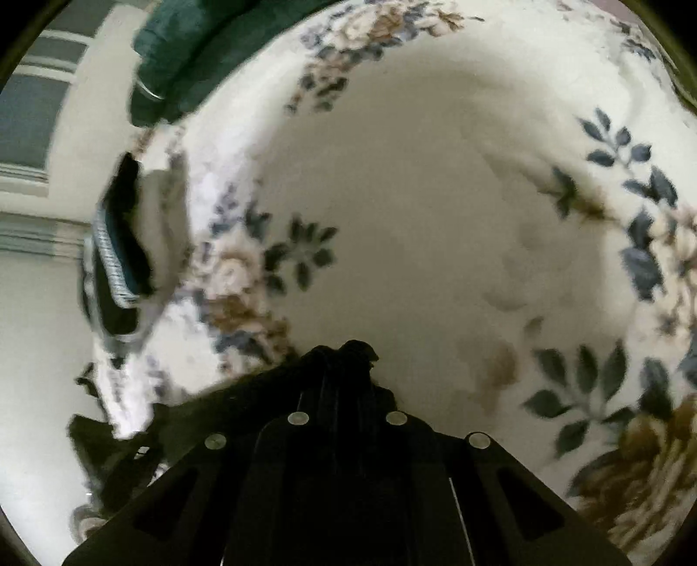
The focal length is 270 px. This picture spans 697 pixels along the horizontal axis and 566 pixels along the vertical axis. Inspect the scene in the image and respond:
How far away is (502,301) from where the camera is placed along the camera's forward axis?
0.125 m

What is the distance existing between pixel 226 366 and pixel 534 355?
246 mm

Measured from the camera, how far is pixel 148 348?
353mm

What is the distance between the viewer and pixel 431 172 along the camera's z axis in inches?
5.90

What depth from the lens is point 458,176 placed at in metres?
0.141

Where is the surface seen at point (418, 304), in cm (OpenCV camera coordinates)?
(4.1, 0.6, 14.8)

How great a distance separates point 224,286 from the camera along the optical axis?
238mm

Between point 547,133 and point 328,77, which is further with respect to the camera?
point 328,77

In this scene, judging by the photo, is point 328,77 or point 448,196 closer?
point 448,196

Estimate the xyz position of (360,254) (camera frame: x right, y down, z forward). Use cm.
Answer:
(0.9, -2.5, 16.9)

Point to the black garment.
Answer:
(357,351)

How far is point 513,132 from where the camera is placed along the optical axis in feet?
0.415

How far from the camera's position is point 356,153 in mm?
178

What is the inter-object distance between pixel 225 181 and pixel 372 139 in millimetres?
176

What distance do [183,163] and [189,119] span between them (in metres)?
0.116

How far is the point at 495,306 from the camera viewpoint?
0.416 ft

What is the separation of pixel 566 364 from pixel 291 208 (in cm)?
21.7

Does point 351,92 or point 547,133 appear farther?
point 351,92
